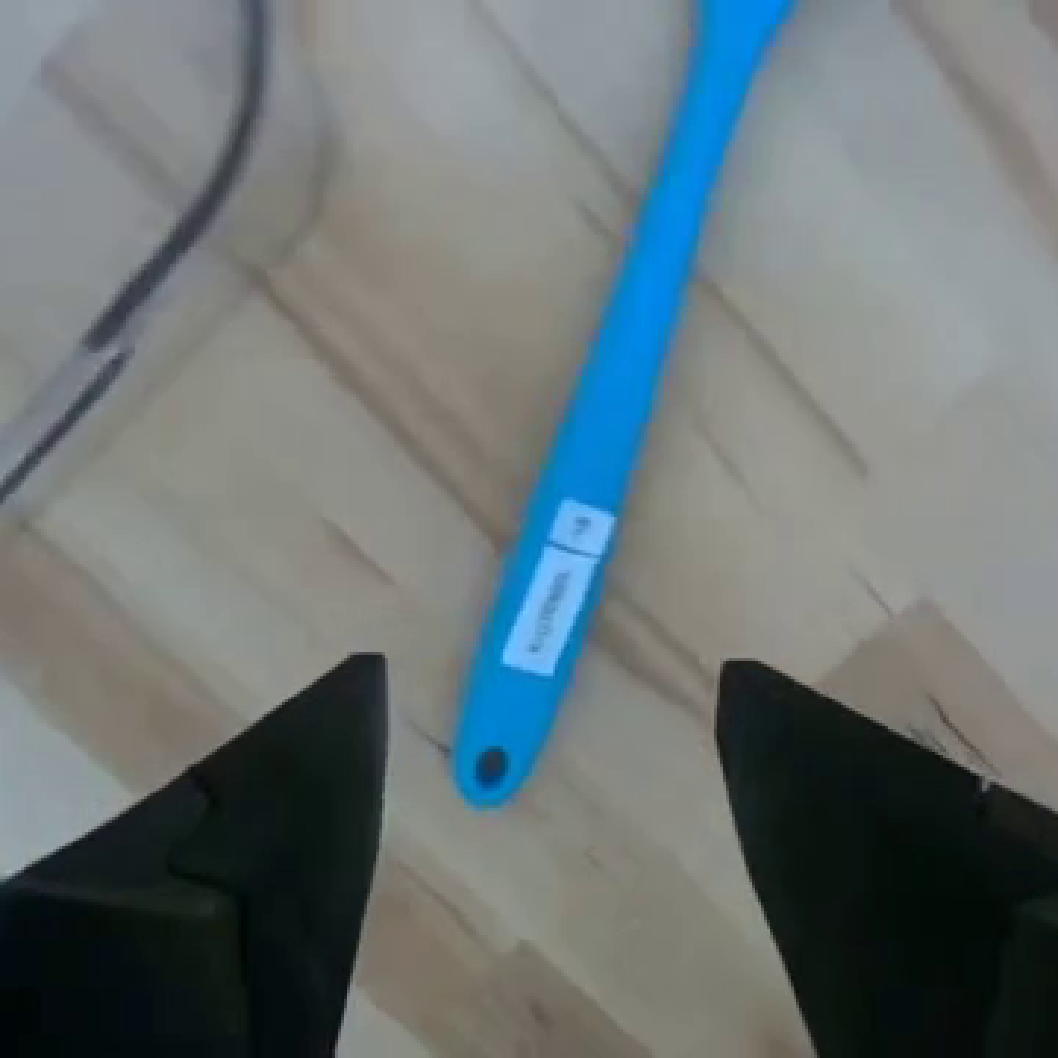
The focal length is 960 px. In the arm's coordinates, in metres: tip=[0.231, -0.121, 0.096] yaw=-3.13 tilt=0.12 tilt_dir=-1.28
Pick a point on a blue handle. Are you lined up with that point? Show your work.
Blue handle: at (553, 568)
Going straight down, the gripper lands at: (531, 506)
Error right in the image ≈ 0.005 m
Error up in the image ≈ -0.013 m
Image right, in the arm's axes = (cos(yaw), sin(yaw)) = (cos(-3.13), sin(-3.13)) = (-1.000, -0.012)
Image up, in the arm's axes = (-sin(yaw), cos(yaw)) = (0.012, -1.000)
Move = error right · image right + error up · image up = 0.005 · (-1.000, -0.012) + (-0.013) · (0.012, -1.000) = (-0.005, 0.013) m
New position = tip + move = (0.231, -0.121) + (-0.005, 0.013) = (0.226, -0.108) m
Length of the move = √((-0.005)² + 0.013²) = 0.014 m
Lined up (within 0.02 m)? 0.014 < 0.02, so yes
